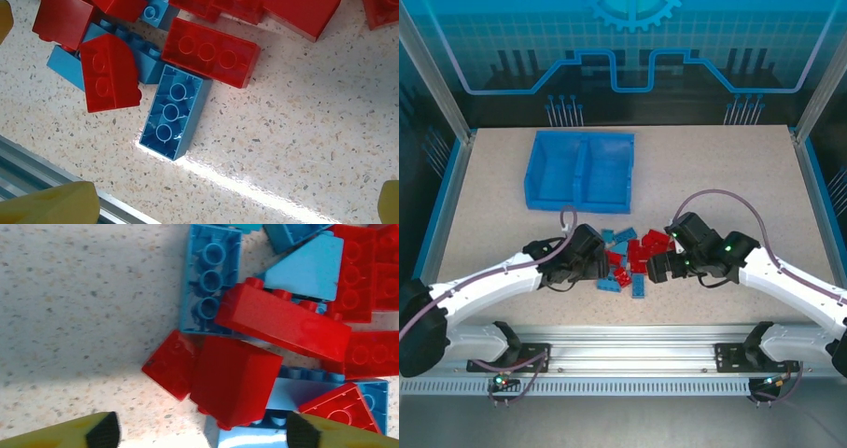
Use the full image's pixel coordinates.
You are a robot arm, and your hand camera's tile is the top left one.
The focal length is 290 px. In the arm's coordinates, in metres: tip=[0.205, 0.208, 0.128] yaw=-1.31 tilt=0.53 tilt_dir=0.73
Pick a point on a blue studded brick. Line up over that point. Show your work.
Blue studded brick: pixel (172, 112)
Going straight down, the gripper lands at: (278, 137)
Gap right in the picture: about -0.075 m
Gap up in the picture: about 0.020 m
Picture right, in the arm's axes = (cos(yaw), sin(yaw)) = (cos(-1.31), sin(-1.31)) = (0.258, -0.966)
Picture up, in the arm's axes = (-sin(yaw), cos(yaw)) = (0.966, 0.258)
Move = gap right * picture right + gap up * picture up = -0.075 * (0.258, -0.966) + 0.020 * (0.966, 0.258) = (0.000, 0.078) m
Target = tip + move = (0.205, 0.208) + (0.000, 0.078) = (0.205, 0.286) m
Distance to move = sqrt(0.000^2 + 0.078^2) = 0.078 m
Already lined up (within 0.02 m)? 0.078 >= 0.02, so no
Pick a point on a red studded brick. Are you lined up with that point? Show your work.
Red studded brick: pixel (210, 51)
Going straight down, the gripper lands at: (278, 137)
Gap right in the picture: about -0.043 m
Gap up in the picture: about 0.062 m
Picture right, in the arm's axes = (cos(yaw), sin(yaw)) = (cos(-1.31), sin(-1.31)) = (0.258, -0.966)
Picture up, in the arm's axes = (-sin(yaw), cos(yaw)) = (0.966, 0.258)
Move = gap right * picture right + gap up * picture up = -0.043 * (0.258, -0.966) + 0.062 * (0.966, 0.258) = (0.049, 0.058) m
Target = tip + move = (0.205, 0.208) + (0.049, 0.058) = (0.254, 0.266) m
Distance to move = sqrt(0.049^2 + 0.058^2) = 0.076 m
Lined up (within 0.02 m)? 0.076 >= 0.02, so no
